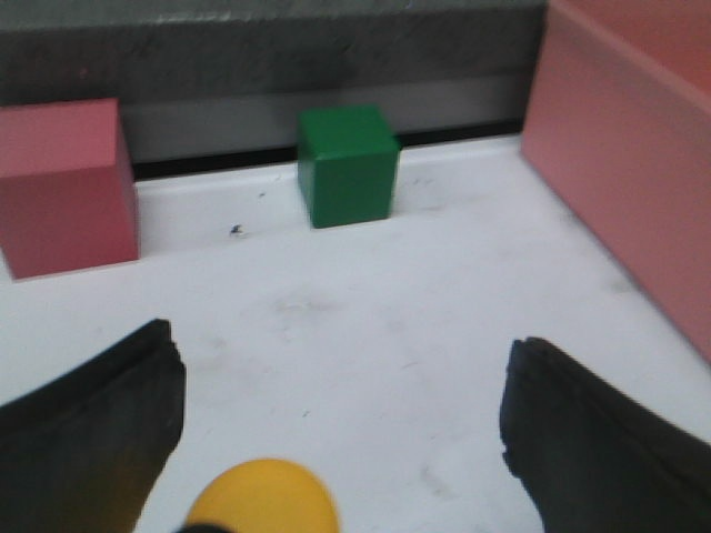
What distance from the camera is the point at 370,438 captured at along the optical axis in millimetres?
228

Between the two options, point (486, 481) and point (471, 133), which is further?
point (471, 133)

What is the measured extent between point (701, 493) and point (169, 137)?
32.8 centimetres

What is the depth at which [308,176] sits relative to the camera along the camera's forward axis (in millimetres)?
314

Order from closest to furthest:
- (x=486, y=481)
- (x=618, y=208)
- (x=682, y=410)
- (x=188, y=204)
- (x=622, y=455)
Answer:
1. (x=622, y=455)
2. (x=486, y=481)
3. (x=682, y=410)
4. (x=618, y=208)
5. (x=188, y=204)

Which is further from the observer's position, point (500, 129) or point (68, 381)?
point (500, 129)

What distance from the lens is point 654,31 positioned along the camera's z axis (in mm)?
367

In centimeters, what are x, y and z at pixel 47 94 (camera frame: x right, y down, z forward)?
(-16.7, -7.9, 29.6)

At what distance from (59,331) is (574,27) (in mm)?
313

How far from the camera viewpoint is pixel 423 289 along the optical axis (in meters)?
0.293

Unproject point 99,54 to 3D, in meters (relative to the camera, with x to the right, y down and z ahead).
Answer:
(-0.135, -0.099, 0.289)

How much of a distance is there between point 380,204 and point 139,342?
0.236 meters

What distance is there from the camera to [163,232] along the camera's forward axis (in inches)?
12.28

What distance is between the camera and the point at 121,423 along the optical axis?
0.292 feet

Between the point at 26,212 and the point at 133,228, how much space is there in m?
0.050

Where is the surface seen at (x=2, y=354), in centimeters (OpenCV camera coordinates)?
(-15.9, 5.1, 24.7)

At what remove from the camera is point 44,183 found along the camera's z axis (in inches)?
9.83

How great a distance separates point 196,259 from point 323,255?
70 mm

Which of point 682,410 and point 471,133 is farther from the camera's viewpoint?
point 471,133

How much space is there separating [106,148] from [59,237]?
0.051 metres

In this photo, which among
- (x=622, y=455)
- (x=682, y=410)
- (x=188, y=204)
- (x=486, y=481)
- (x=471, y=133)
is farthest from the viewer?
(x=471, y=133)

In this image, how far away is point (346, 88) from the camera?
347 mm

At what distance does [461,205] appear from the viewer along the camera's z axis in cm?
34.9
